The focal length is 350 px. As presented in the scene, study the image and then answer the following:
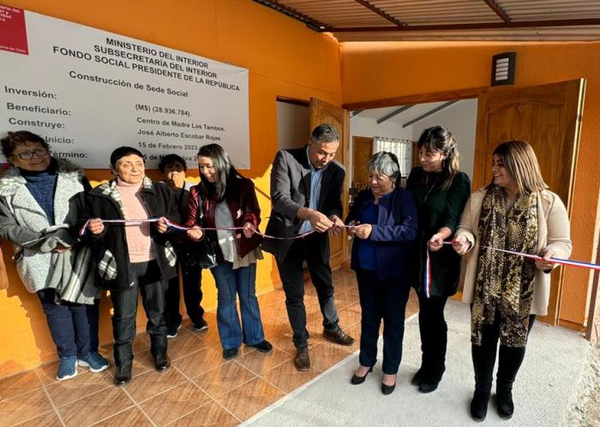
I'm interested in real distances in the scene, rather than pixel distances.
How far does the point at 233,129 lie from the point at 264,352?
6.68 feet

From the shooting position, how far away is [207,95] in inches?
125

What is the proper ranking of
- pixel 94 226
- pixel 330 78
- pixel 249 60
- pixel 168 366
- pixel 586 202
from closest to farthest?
pixel 94 226
pixel 168 366
pixel 586 202
pixel 249 60
pixel 330 78

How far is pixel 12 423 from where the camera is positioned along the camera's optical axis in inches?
77.3

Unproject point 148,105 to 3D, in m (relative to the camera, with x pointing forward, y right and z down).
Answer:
(2.82, -1.21, -0.86)

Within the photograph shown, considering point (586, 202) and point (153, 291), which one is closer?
point (153, 291)

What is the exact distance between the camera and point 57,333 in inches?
91.7

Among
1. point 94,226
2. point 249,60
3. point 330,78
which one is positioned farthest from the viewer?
point 330,78

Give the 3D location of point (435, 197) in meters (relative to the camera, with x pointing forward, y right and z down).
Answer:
(1.92, 0.73, -0.09)

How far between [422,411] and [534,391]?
2.56 feet

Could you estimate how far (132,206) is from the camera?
7.35 feet

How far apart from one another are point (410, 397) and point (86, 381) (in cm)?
208

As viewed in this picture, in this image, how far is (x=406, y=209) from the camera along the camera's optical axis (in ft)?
6.26

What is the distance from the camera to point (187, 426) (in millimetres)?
1924

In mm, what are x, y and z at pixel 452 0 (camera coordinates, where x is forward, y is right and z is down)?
(2838, 1220, -1708)

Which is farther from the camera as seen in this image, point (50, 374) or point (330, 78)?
point (330, 78)

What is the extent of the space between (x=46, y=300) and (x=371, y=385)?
215cm

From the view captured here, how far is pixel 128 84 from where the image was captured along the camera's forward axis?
8.83ft

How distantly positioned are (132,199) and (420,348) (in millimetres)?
2328

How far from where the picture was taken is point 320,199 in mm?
2324

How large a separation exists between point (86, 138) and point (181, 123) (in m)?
0.75

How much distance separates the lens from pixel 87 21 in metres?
2.49
